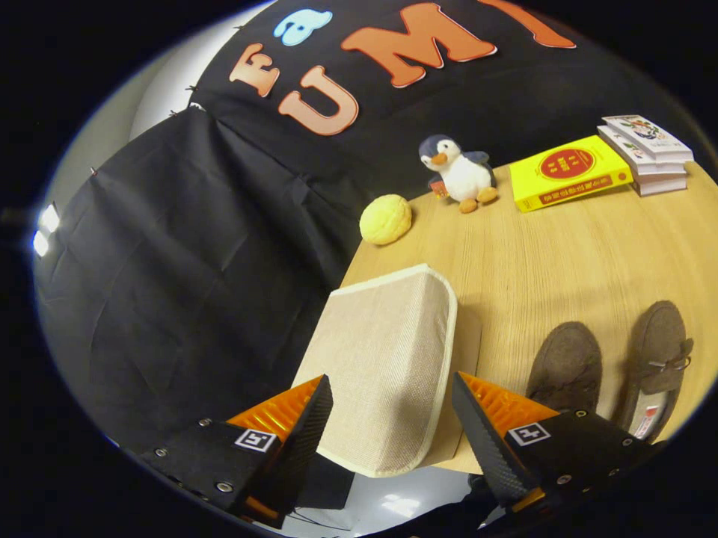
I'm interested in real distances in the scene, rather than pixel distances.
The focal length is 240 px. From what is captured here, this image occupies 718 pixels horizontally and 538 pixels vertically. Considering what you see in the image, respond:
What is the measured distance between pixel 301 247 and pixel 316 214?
207 millimetres

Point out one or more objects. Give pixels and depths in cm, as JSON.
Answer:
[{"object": "storage box", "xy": [384, 366], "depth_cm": 23.6}, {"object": "wooden table", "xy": [575, 255], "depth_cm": 29.1}]

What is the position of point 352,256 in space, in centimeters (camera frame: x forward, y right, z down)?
(132.1, -3.5, -7.6)

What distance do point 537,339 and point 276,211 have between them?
118.2 centimetres

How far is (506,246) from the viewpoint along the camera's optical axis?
424 mm

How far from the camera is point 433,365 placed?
0.218 meters

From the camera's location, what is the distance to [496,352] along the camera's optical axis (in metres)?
0.307

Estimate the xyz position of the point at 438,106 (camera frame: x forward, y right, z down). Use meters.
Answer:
(0.568, 0.224, -0.586)

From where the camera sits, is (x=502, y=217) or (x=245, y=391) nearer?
(x=502, y=217)

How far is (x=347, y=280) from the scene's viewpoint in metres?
0.844

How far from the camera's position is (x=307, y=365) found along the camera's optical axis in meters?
0.347

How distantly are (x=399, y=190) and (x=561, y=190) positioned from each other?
2.422 ft

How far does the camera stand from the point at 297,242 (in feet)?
3.952

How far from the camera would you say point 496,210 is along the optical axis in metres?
0.497

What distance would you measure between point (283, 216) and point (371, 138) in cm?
60.1

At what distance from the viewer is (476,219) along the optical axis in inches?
21.08

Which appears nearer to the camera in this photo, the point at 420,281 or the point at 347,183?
the point at 420,281
